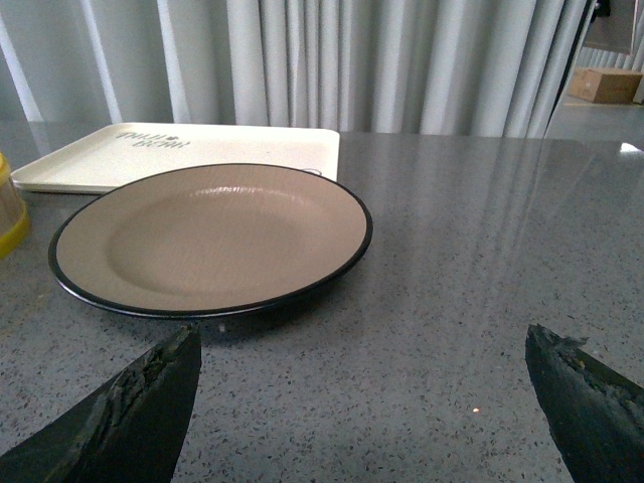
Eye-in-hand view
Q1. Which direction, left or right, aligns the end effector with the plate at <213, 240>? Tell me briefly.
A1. left

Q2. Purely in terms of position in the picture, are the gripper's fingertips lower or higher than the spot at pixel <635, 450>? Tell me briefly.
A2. The gripper's fingertips are higher in the picture.

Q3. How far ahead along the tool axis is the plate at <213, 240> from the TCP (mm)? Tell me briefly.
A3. 215mm.

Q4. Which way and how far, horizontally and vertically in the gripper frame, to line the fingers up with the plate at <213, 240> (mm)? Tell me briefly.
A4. You'd move 99mm to the left and 94mm down.

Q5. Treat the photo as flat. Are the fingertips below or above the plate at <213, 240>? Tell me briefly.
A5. The fingertips appear below the plate at <213, 240> in the photo.

